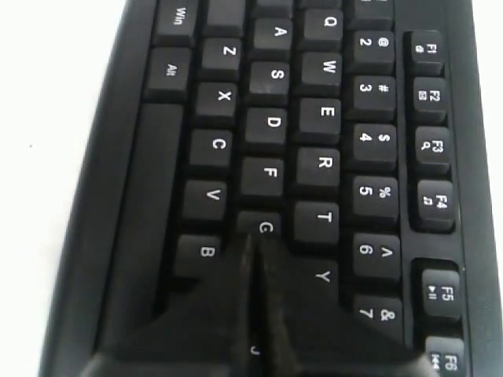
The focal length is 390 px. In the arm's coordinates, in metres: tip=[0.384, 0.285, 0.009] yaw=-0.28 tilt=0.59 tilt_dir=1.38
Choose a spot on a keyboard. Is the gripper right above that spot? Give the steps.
Keyboard: pixel (317, 123)
Spot straight below the gripper: (256, 280)
Error right in the picture ≈ 0.020 m
Error up in the picture ≈ 0.053 m
Picture right, in the arm's axes = (cos(yaw), sin(yaw)) = (cos(-0.28), sin(-0.28)) = (0.961, -0.276)
Picture up, in the arm's axes = (-sin(yaw), cos(yaw)) = (0.276, 0.961)
Move = error right × picture right + error up × picture up = 0.020 × (0.961, -0.276) + 0.053 × (0.276, 0.961) = (0.034, 0.045) m
Target = tip + move = (0.384, 0.285) + (0.034, 0.045) = (0.418, 0.330) m
Length of the move = √(0.034² + 0.045²) = 0.056 m
Lined up (within 0.02 m)? 0.056 ≥ 0.02, so no
